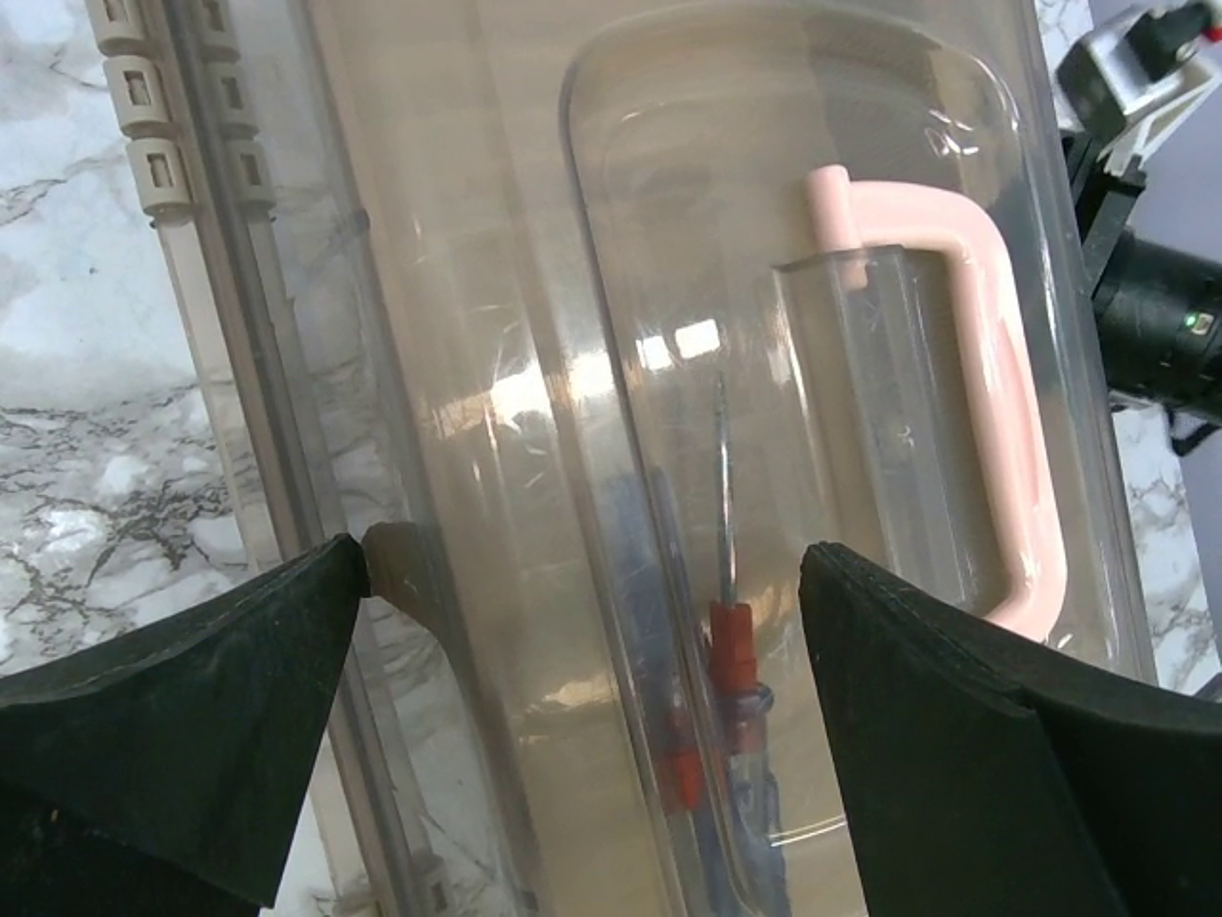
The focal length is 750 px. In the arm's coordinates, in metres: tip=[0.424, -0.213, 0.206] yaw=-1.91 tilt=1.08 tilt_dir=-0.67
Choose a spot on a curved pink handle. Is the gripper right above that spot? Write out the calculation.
Curved pink handle: pixel (860, 214)
Where the gripper would land: (584, 561)
Error right in the picture ~ 0.052 m
Error up in the picture ~ 0.075 m
Picture right, in the arm's axes = (cos(yaw), sin(yaw)) = (cos(-1.91), sin(-1.91)) = (-0.333, -0.943)
Picture up, in the arm's axes = (-sin(yaw), cos(yaw)) = (0.943, -0.333)
Move = error right * picture right + error up * picture up = 0.052 * (-0.333, -0.943) + 0.075 * (0.943, -0.333) = (0.053, -0.074) m
Target = tip + move = (0.424, -0.213) + (0.053, -0.074) = (0.477, -0.287) m
Length of the move = sqrt(0.053**2 + (-0.074)**2) = 0.091 m
Lined up (within 0.02 m)? 0.091 >= 0.02, so no
